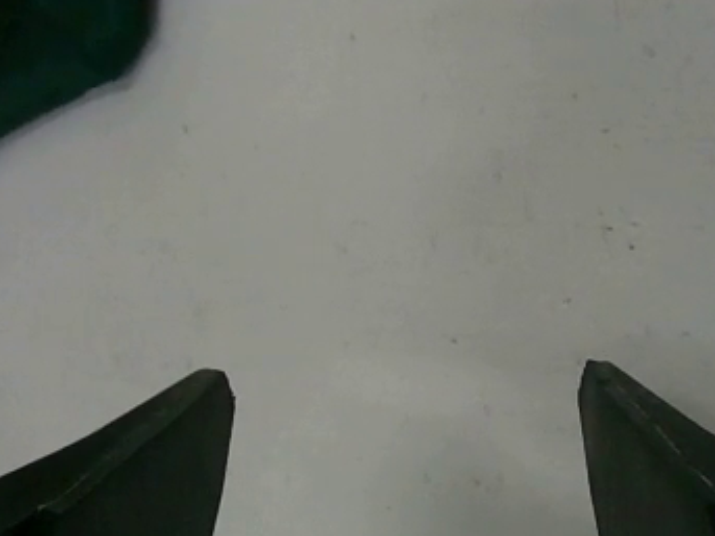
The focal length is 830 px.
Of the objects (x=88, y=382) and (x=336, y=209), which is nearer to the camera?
(x=336, y=209)

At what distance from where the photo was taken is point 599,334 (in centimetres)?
19.6

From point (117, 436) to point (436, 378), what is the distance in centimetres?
12.8

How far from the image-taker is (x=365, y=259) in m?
0.246

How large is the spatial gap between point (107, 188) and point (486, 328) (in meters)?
0.183

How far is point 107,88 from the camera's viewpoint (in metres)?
0.338

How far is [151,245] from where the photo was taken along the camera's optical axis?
31.4 centimetres

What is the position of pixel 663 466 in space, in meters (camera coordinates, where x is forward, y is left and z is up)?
(0.093, -0.036, -0.023)

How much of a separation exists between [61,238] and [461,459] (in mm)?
211

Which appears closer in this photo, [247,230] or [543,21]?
[543,21]

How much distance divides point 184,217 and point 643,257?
0.561ft

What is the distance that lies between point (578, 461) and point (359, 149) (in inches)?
4.39

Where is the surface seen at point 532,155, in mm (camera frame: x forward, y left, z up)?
(211, -46, 29)

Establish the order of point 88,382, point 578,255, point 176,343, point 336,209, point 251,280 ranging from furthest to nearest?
point 88,382, point 176,343, point 251,280, point 336,209, point 578,255

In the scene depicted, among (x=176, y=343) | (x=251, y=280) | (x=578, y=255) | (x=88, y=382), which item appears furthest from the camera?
(x=88, y=382)

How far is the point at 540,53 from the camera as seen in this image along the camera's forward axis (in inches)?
8.29

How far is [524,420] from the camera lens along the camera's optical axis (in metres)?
0.209

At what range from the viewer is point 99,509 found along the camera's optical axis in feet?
0.312

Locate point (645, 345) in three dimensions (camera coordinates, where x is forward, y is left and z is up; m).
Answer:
(0.189, -0.068, -0.018)

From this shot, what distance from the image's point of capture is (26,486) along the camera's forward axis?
0.311ft

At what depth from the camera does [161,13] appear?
1.038 feet

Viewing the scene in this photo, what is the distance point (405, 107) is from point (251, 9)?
79 millimetres

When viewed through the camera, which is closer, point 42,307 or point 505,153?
point 505,153
